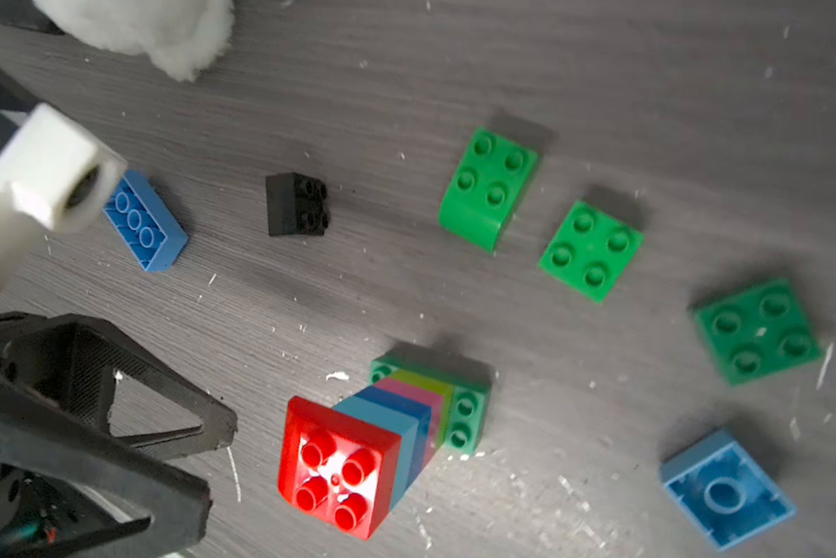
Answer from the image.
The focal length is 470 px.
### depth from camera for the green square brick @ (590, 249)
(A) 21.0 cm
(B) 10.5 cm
A

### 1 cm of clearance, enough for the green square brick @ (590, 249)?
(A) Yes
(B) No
B

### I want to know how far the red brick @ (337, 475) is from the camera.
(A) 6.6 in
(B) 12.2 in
A

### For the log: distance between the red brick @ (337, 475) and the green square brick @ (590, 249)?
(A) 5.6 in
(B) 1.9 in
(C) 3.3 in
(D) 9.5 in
A

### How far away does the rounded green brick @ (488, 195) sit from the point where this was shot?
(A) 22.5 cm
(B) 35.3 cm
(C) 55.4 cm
A

